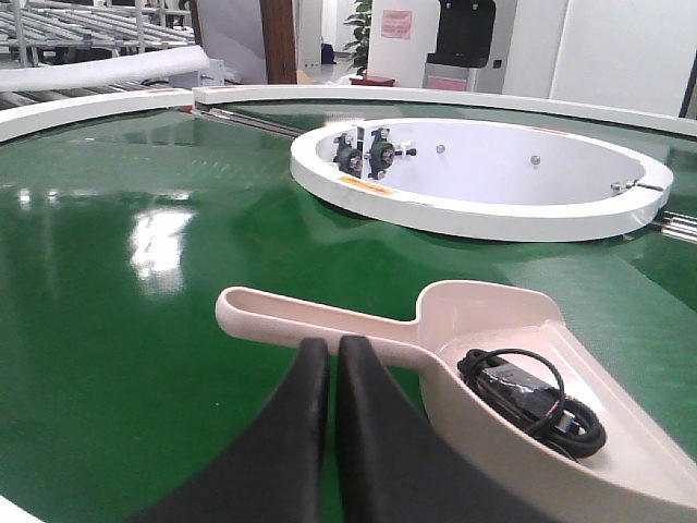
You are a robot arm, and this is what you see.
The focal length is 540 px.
How far away from the viewer does point (149, 57) sit? Roughly is fine.
173 cm
Between point (279, 146) and point (196, 220), which is at greater depth?
Point (279, 146)
Measure point (279, 146) to point (149, 57), straight line. Roughly is fine.
95 cm
Looking at this photo, would you say point (216, 451) is nearer to the camera than point (33, 82)?
Yep
Could you estimate how far point (429, 415) is from the camera? Roughly is fine.
32 cm
Now find how far point (216, 451) is from point (429, 415). Roughly is fine.
13 cm
